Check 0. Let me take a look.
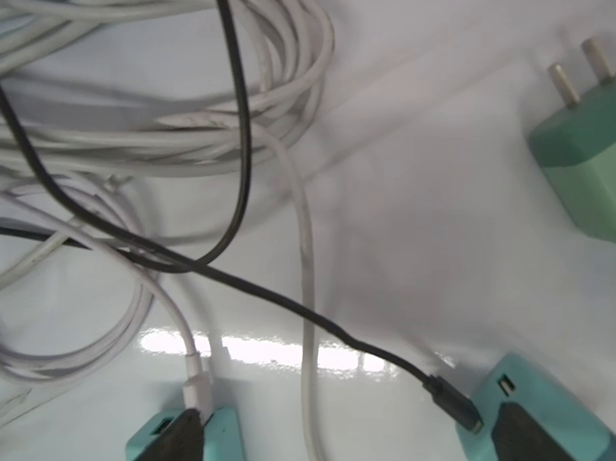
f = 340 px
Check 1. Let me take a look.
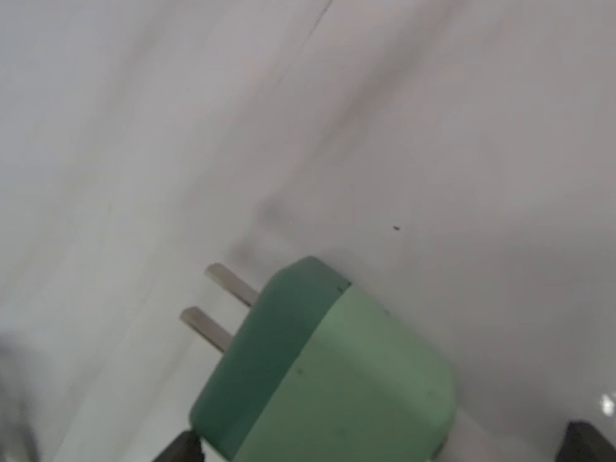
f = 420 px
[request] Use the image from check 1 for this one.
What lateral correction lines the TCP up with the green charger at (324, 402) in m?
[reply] Left: 0.009m
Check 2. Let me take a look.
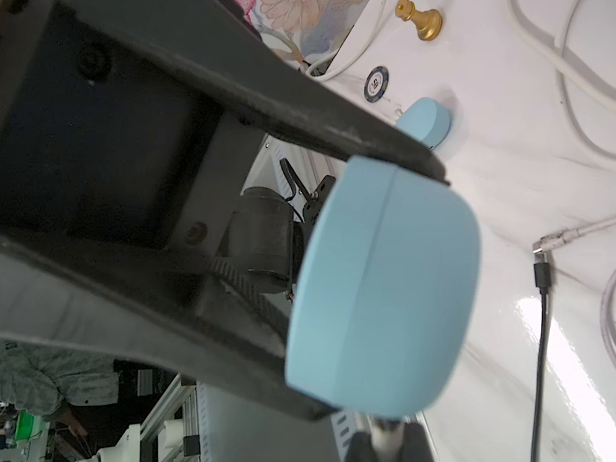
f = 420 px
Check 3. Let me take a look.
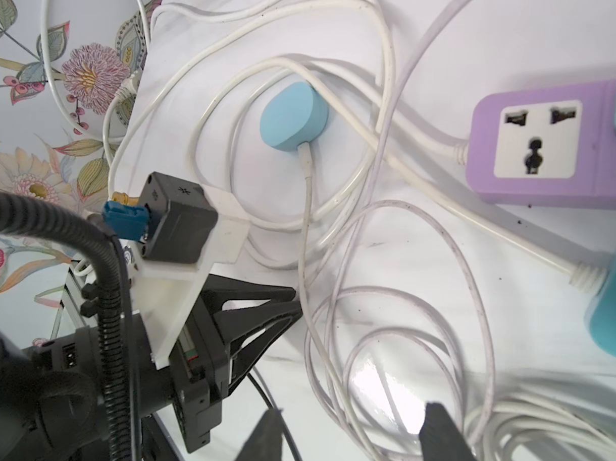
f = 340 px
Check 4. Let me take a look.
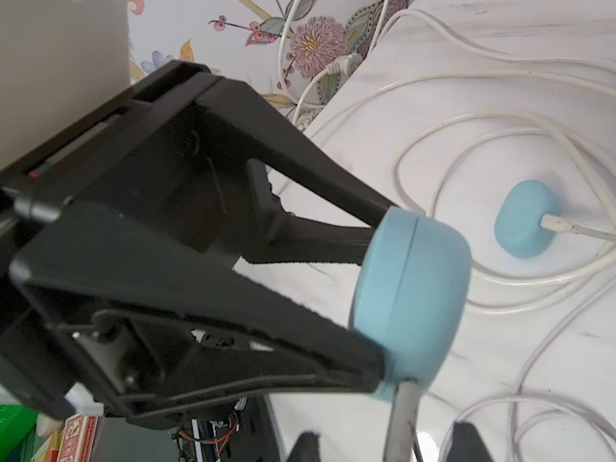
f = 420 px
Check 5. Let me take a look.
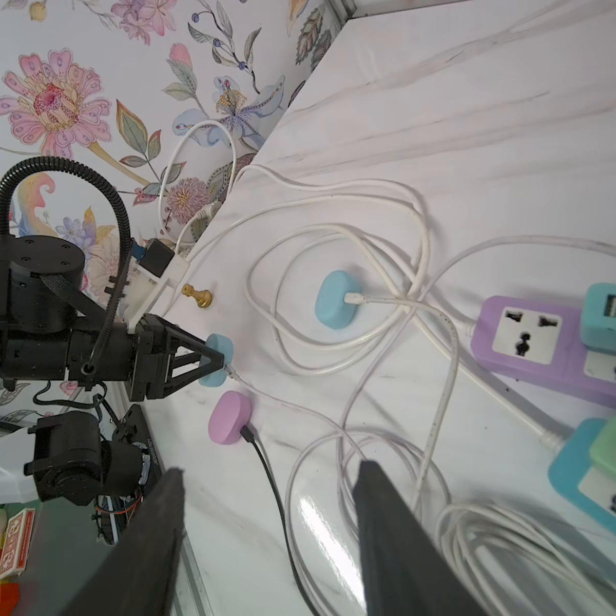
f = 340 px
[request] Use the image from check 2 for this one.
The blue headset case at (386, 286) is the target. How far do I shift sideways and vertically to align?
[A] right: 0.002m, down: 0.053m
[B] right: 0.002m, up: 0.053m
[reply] [B] right: 0.002m, up: 0.053m
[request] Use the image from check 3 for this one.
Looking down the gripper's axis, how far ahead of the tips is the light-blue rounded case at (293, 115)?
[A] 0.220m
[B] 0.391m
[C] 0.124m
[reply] [A] 0.220m
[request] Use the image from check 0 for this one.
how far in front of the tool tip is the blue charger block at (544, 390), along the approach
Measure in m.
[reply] 0.029m
